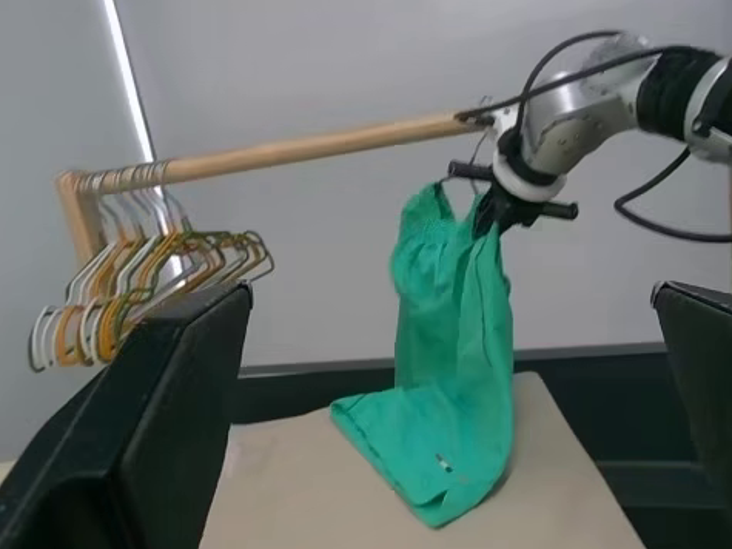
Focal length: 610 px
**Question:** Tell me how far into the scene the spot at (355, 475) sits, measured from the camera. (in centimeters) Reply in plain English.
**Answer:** By my estimate, the spot at (355, 475) is 56cm from the camera.

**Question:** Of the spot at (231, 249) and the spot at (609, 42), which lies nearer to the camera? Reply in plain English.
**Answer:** Out of the spot at (231, 249) and the spot at (609, 42), closest to the camera is the spot at (609, 42).

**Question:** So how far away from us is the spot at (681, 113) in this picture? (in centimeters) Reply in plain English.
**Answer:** The camera depth at the spot at (681, 113) is 39cm.

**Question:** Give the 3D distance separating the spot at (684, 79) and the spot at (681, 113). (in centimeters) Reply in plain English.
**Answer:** In the real scene, the spot at (684, 79) and the spot at (681, 113) are separated by 2cm, point to point.

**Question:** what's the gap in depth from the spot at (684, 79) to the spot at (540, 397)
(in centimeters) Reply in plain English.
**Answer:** The distance from the camera to the spot at (540, 397) exceeds that to the spot at (684, 79) by 25cm.

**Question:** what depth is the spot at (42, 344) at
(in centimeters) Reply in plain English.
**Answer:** Seen from the camera, the spot at (42, 344) lies at a depth of 62cm.

